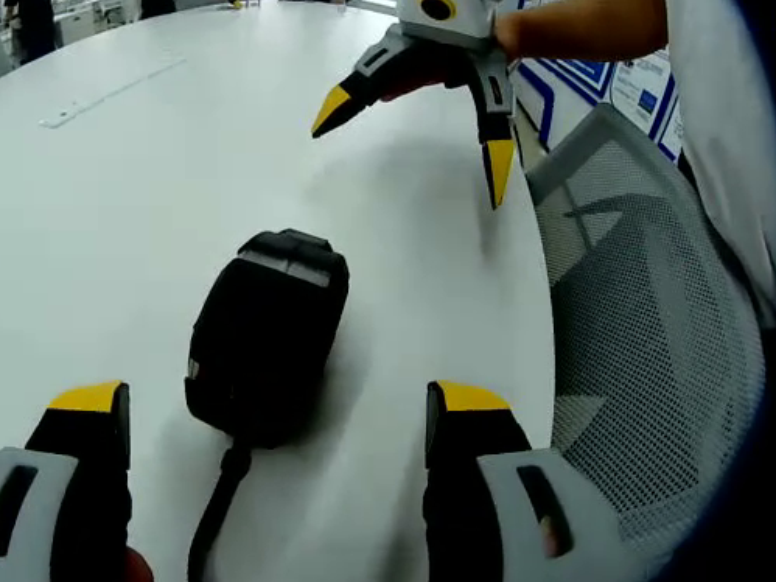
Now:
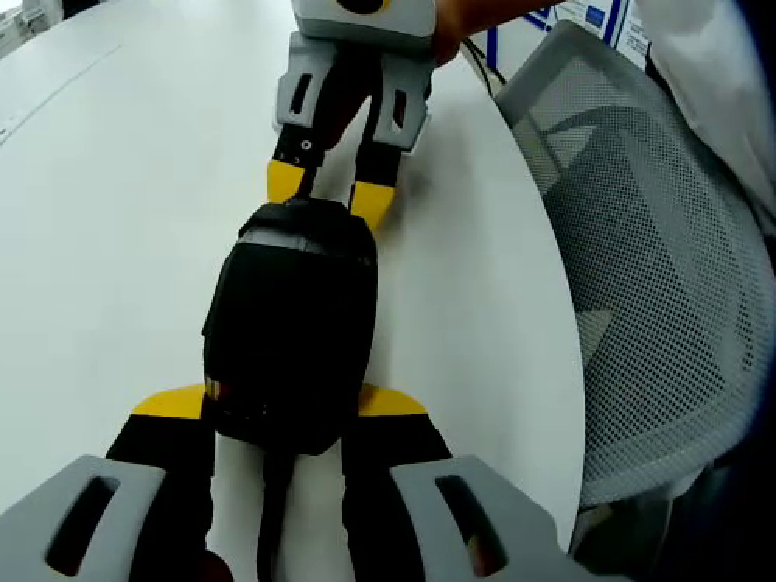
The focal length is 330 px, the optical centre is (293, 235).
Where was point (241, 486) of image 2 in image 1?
[204, 472]
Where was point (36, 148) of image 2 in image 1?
[94, 135]
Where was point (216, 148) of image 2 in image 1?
[258, 173]
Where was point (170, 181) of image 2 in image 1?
[209, 193]
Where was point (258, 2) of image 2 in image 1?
[327, 39]
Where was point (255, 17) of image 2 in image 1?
[321, 56]
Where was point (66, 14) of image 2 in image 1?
[143, 14]
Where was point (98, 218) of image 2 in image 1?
[138, 211]
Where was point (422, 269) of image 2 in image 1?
[418, 318]
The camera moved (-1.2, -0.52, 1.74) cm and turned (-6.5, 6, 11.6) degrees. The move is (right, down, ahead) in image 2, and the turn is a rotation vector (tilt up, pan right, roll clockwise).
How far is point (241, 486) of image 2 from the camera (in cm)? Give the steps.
Match in image 1: (204, 472)
Lens distortion: too large to triangulate
Depth ≈ 10.9 cm
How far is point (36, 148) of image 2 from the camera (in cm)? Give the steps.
Match in image 1: (94, 135)
Lens distortion: too large to triangulate
Depth ≈ 26.2 cm
